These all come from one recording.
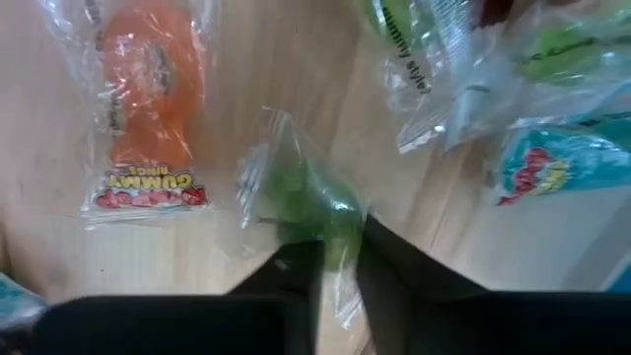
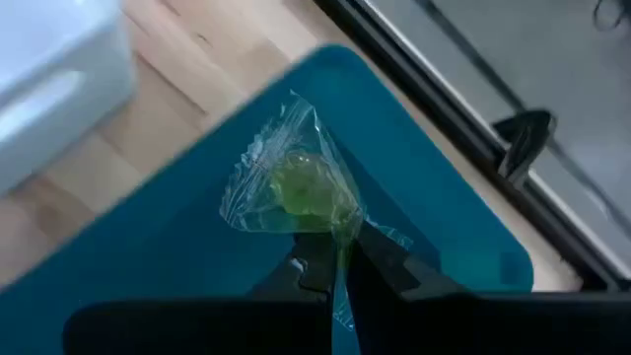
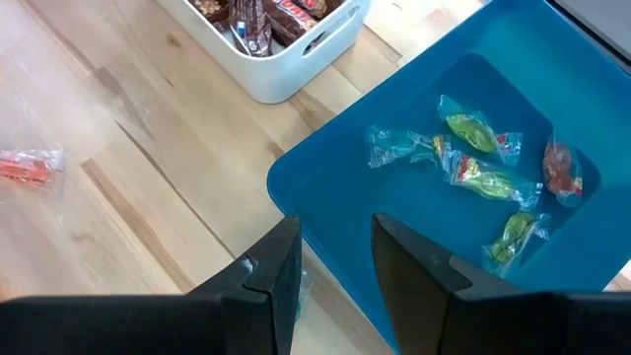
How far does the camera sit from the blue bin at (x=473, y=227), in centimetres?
26.1 centimeters.

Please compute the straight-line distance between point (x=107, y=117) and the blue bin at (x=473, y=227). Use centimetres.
32.0 centimeters.

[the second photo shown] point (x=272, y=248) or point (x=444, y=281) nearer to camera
Point (x=444, y=281).

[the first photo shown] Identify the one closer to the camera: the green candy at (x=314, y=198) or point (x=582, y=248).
The green candy at (x=314, y=198).

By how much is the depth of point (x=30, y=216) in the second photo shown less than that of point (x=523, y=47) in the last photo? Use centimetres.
9.3 centimeters.

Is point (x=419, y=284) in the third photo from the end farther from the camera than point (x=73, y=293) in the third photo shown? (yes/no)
No.

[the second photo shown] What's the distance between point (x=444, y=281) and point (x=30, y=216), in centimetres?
21.9 centimeters.

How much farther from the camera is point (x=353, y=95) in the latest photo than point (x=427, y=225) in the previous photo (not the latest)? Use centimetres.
5.5 centimeters.

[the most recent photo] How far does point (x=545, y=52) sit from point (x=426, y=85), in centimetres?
9.6 centimeters.

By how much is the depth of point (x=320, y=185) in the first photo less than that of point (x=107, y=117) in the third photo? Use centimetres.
17.9 centimeters.

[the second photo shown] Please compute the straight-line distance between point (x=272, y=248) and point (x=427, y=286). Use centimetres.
15.9 centimeters.

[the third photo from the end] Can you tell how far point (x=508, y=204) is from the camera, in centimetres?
11.4 centimeters.

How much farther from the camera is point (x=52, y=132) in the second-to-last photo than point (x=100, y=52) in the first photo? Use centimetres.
8.4 centimeters.

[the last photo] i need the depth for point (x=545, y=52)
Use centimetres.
26.1 centimeters.

